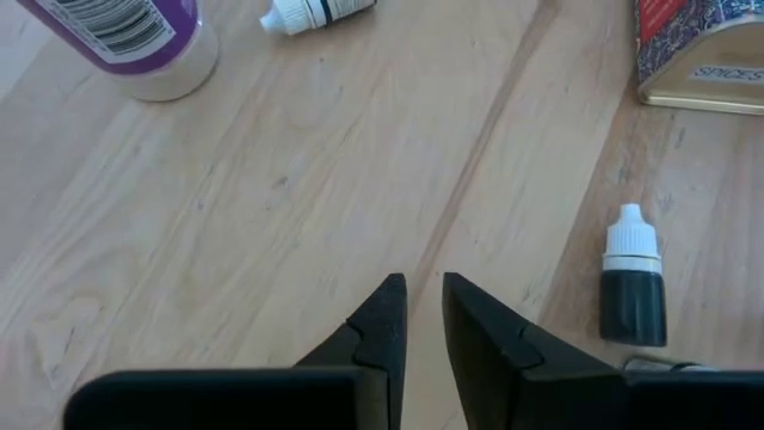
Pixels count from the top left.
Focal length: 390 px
Q: If fog creeps into the image from the top edge, which of the small dark bottle near (633, 294) or the purple-labelled jar is swallowed first?
A: The purple-labelled jar.
Q: If the photo were rotated 90 degrees counterclockwise, would the purple-labelled jar appear below or above the small dark bottle near (633, 294)?
A: Below.
Q: If the purple-labelled jar had to be moved to sit on the centre marker, should it go left or right?
A: Right.
Q: Within the frame, could more equal-width items be lined up side by side to the right of the small dark bottle near (633, 294) than to its left?
A: No.
